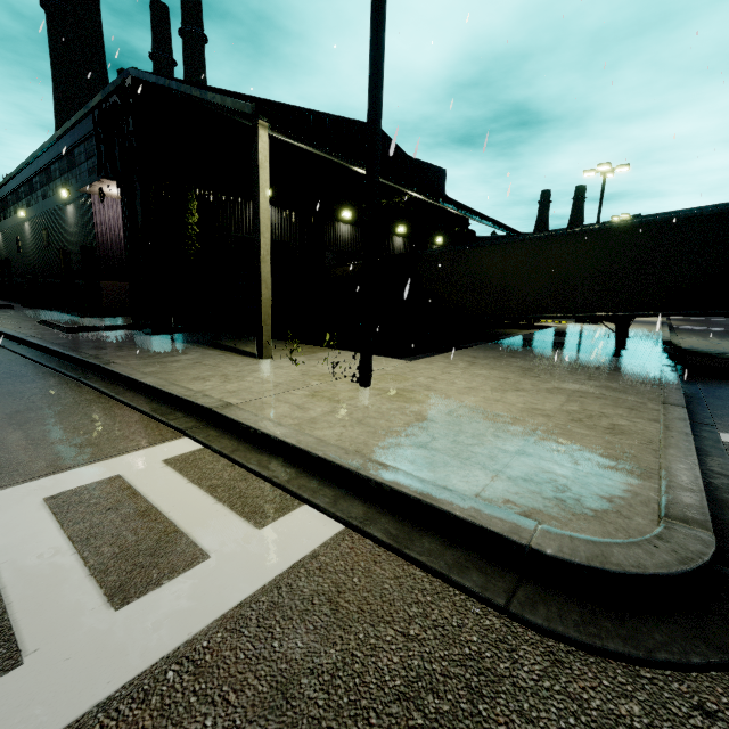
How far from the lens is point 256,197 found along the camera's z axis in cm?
816

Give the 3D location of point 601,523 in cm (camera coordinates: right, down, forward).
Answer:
(188, 126, 288)

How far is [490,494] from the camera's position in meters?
3.24

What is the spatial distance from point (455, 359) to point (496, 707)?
27.7ft

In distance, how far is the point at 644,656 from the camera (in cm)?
203

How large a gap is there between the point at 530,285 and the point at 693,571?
11309 millimetres

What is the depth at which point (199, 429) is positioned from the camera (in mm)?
4957

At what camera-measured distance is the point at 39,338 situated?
10.6 m

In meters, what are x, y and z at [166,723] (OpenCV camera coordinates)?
(-0.92, 1.67, 1.70)

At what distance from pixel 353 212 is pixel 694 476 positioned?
18.3 meters

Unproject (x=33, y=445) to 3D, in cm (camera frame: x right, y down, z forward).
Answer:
(-404, 99, 445)

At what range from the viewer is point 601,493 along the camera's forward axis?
332 centimetres

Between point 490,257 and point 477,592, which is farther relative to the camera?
point 490,257

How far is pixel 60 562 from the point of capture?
2.64 m

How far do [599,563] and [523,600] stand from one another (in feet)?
1.88

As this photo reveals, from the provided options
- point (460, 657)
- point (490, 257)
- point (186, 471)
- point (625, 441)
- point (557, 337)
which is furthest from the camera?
point (557, 337)

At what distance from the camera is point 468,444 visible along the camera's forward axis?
14.1ft

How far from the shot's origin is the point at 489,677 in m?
1.95

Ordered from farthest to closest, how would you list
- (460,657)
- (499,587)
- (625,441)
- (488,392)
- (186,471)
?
(488,392), (625,441), (186,471), (499,587), (460,657)

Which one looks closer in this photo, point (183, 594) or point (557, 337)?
point (183, 594)

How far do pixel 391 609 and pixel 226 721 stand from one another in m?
1.04

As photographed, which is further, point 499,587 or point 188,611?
point 499,587

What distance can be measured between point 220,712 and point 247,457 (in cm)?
262
